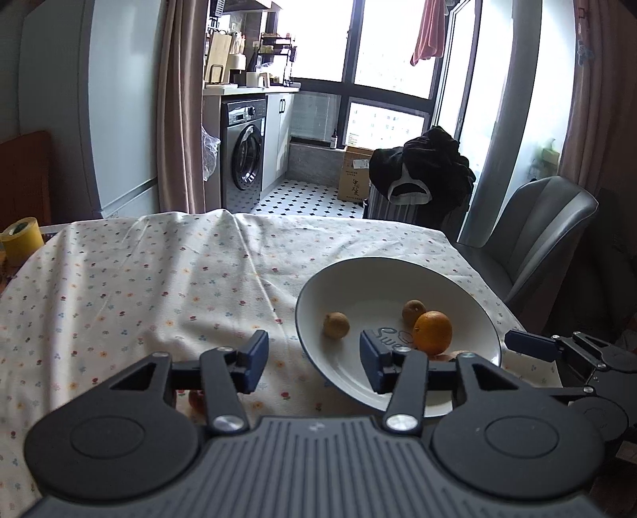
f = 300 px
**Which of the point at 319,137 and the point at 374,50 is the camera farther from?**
The point at 319,137

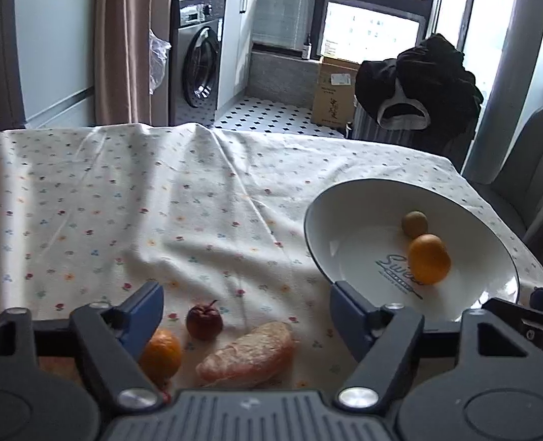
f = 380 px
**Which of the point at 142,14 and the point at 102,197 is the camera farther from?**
The point at 142,14

